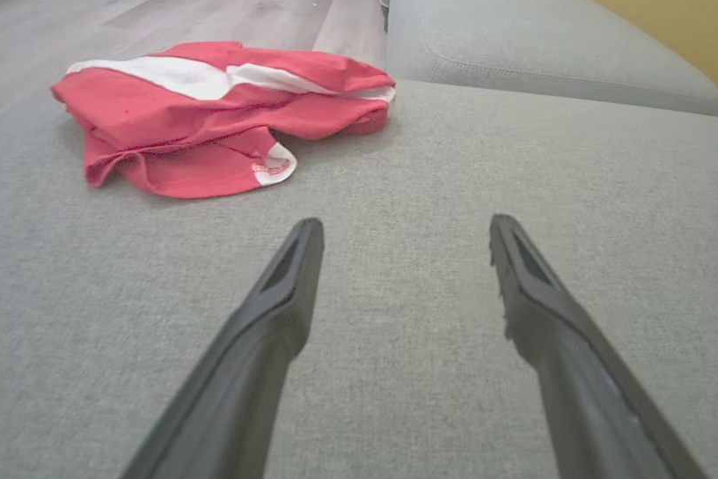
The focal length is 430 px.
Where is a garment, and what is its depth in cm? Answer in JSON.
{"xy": [179, 110], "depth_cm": 26.1}
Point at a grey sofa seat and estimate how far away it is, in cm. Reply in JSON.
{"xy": [495, 29], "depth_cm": 73.7}
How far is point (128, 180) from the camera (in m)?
0.26
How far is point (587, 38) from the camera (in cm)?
77.5
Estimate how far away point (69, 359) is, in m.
0.17
